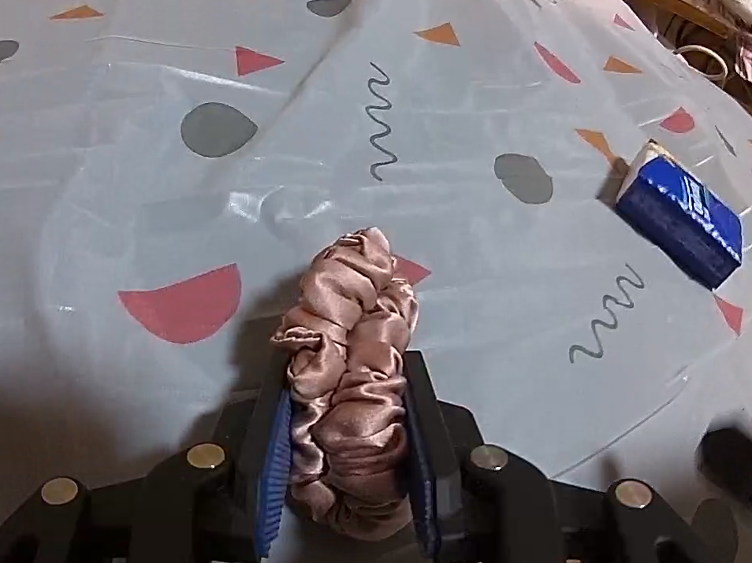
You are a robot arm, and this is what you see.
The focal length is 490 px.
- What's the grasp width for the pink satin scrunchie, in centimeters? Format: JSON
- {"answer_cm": 2.6}
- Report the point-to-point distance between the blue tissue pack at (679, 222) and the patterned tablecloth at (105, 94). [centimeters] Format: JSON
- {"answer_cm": 26.4}
